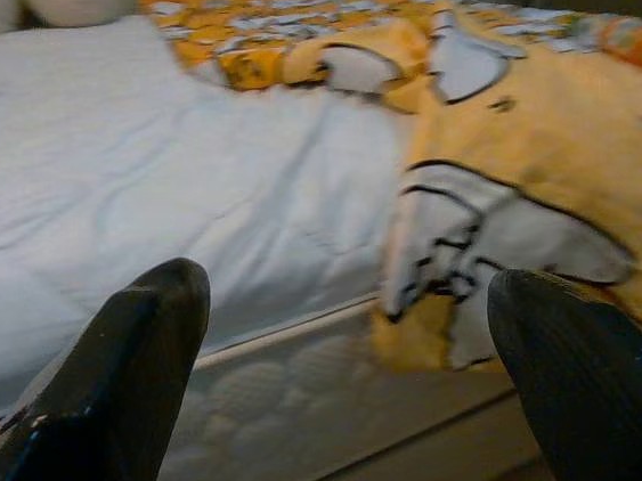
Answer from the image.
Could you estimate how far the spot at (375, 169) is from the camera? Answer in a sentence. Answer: Relative to the camera, the spot at (375, 169) sits at a depth of 42.7 centimetres.
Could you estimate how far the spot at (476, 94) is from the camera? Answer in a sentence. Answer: From the lens, the spot at (476, 94) is about 44.8 centimetres away.
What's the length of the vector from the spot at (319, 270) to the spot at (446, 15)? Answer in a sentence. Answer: The Euclidean distance from the spot at (319, 270) to the spot at (446, 15) measures 35.3 centimetres.
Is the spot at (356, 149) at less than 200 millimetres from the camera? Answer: No
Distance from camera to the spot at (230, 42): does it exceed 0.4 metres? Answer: Yes
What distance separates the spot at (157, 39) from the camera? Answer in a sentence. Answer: From the viewpoint of this photo, the spot at (157, 39) is 89.8 centimetres away.
